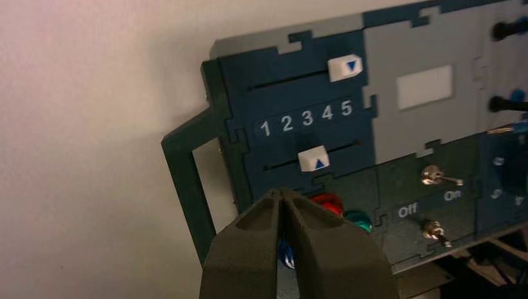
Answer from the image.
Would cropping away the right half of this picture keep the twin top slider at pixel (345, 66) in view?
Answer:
No.
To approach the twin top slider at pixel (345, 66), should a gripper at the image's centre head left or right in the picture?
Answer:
Right.
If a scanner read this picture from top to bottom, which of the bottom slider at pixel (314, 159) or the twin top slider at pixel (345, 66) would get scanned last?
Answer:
The bottom slider.
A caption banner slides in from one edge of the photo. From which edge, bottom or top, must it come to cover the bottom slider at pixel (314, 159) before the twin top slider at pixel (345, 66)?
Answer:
Bottom.
